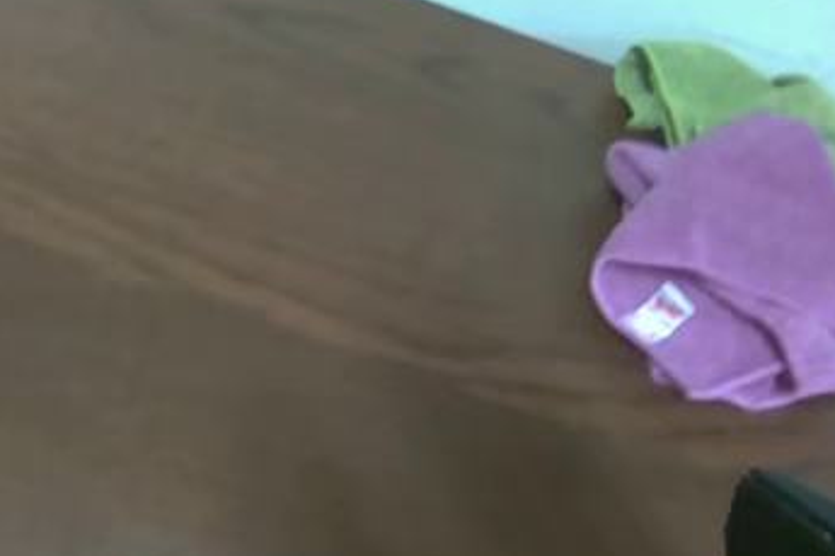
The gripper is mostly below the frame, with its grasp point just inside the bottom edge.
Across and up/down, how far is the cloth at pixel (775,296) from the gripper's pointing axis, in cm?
22.7 right, then 12.0 down

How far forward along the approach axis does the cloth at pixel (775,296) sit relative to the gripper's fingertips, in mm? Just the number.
289

